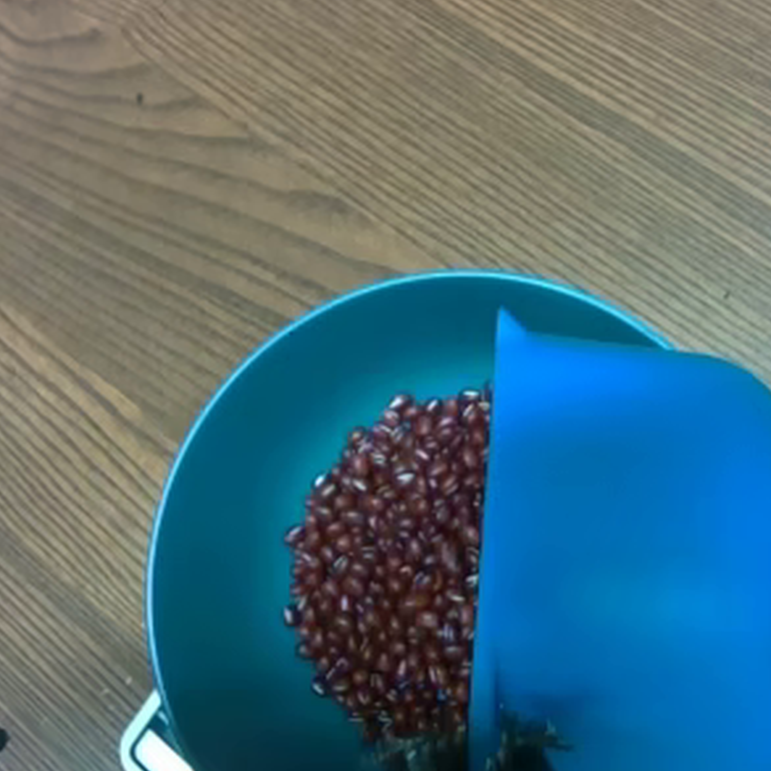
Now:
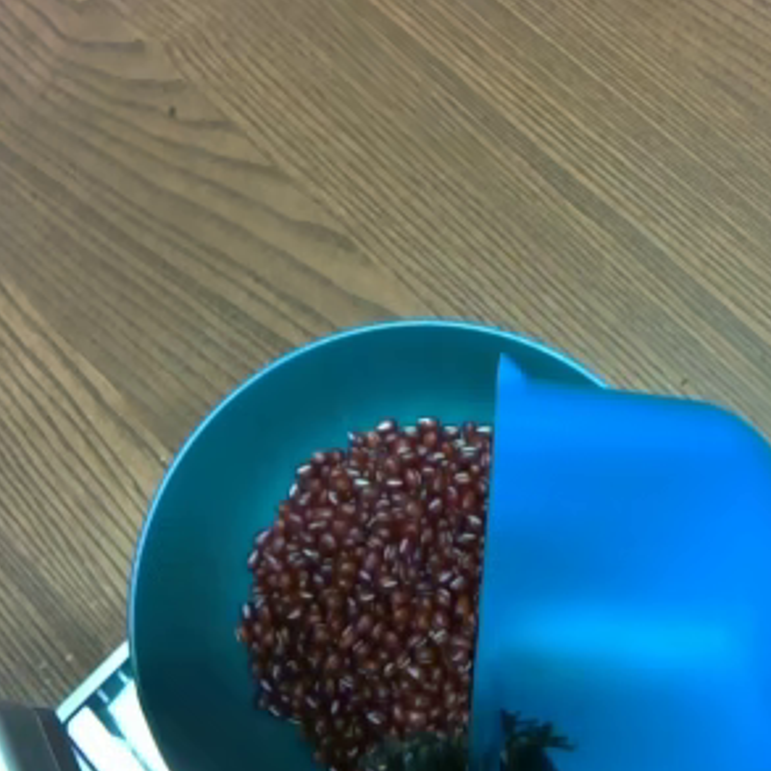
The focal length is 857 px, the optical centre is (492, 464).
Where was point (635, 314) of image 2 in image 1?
[663, 228]
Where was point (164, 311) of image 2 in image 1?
[165, 311]
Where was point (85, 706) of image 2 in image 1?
[149, 729]
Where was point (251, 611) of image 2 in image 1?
[293, 615]
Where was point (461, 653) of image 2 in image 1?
hidden
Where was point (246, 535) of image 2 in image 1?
[275, 534]
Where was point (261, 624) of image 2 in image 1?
[307, 627]
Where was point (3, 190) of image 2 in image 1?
out of view
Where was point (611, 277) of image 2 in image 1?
[631, 191]
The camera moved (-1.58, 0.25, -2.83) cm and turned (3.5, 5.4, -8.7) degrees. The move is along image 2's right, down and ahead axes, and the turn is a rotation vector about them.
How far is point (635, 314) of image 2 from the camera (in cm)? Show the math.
In image 1: (663, 228)
Lens distortion: small
With the camera's turn undone = (663, 228) rotated by (-3.5, -5.4, 8.7) degrees = (607, 308)
Shift in x = 607 − 635 = -28 px
Pixels from centre = 607 − 492 = 115 px
Depth = (focal length × move right − pixels from centre × move ahead) / shift = (857 × (-1.58) − 115 × (-2.83)) / (-28) = (-1354.06 − (-325.45)) / (-28) = -1028.61 / (-28) = 36.7 cm
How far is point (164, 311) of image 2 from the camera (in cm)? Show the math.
In image 1: (165, 311)
Lens distortion: small
With the camera's turn undone = (165, 311) rotated by (-3.5, -5.4, 8.7) degrees = (97, 304)
Shift in x = 97 − 164 = -67 px
Pixels from centre = 97 − 492 = -395 px
Depth = (focal length × move right − pixels from centre × move ahead) / shift = (857 × (-1.58) − (-395) × (-2.83)) / (-67) = (-1354.06 − 1117.85) / (-67) = -2471.91 / (-67) = 36.9 cm
